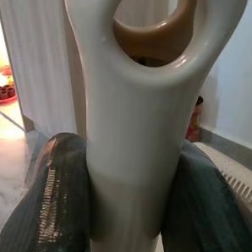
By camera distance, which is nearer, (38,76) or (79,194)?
(79,194)

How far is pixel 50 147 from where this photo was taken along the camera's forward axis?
0.085 meters

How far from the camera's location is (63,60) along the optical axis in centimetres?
98.7

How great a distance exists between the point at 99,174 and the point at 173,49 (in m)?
0.030

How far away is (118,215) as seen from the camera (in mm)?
80

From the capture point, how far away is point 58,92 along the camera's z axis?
108.8cm

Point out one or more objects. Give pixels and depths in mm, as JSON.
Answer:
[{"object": "cream broom handle", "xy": [150, 56], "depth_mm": 67}]

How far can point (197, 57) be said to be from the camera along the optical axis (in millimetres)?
63

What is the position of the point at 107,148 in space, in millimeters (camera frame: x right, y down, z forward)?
(-4, 5, 70)

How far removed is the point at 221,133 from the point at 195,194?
4.029 feet

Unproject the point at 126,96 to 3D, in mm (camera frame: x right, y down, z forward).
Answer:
(0, -5, 63)

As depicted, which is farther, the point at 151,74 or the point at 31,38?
the point at 31,38

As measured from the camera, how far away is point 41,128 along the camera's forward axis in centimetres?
132.8

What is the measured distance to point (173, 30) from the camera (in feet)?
0.223

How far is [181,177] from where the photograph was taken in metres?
0.076

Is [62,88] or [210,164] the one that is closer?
[210,164]
